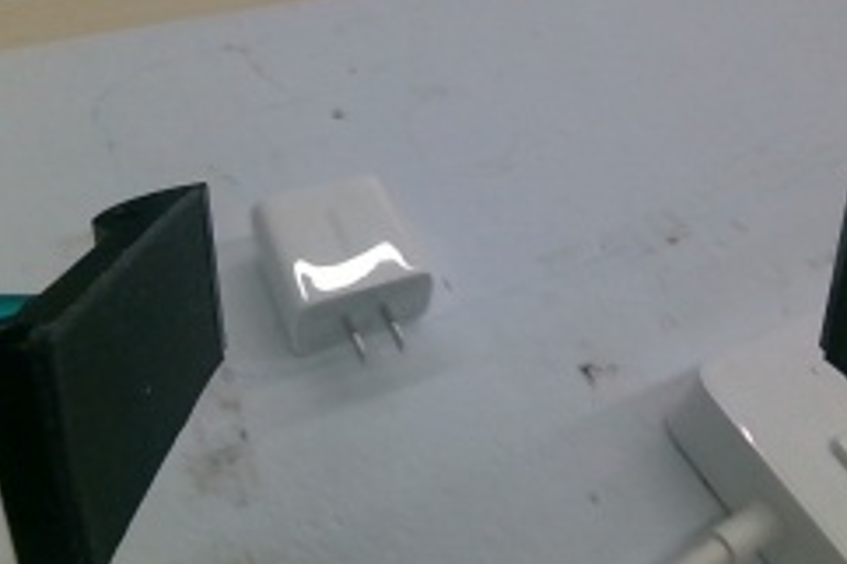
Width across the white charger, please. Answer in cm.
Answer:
4.6cm.
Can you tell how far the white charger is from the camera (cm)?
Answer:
23.6cm.
